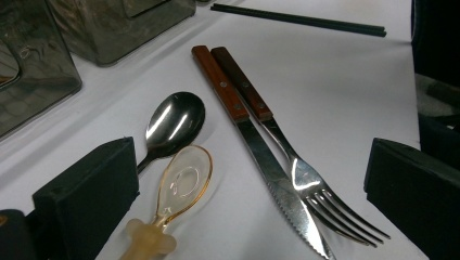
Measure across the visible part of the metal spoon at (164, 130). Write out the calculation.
Physical span ~ 3.2 cm
Edge pixels: (151, 117), (182, 148)
Span in the image = sqrt((182 - 151)**2 + (148 - 117)**2) = 44 px
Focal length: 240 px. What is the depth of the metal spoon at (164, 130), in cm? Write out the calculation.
Distance from the camera = focal length * physical span / span in the image = 240 * 3.2 / 44 = 17.5 cm
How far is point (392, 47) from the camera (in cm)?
29.8
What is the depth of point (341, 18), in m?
0.337
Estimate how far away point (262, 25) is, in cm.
29.7
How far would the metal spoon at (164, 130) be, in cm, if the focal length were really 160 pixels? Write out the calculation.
Distance from the camera = focal length * physical span / span in the image = 160 * 3.2 / 44 = 11.6 cm
